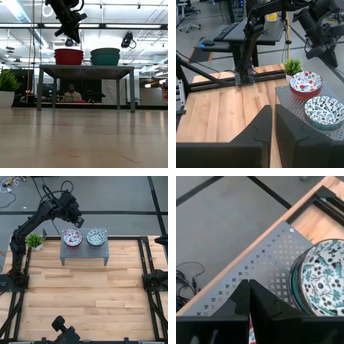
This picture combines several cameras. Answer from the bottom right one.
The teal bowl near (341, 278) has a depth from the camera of 0.259 m.
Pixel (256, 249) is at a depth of 0.290 m.
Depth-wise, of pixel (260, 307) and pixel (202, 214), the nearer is pixel (260, 307).
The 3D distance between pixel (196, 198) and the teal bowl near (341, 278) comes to 1.554 m.
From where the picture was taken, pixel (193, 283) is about 1.156 m away.
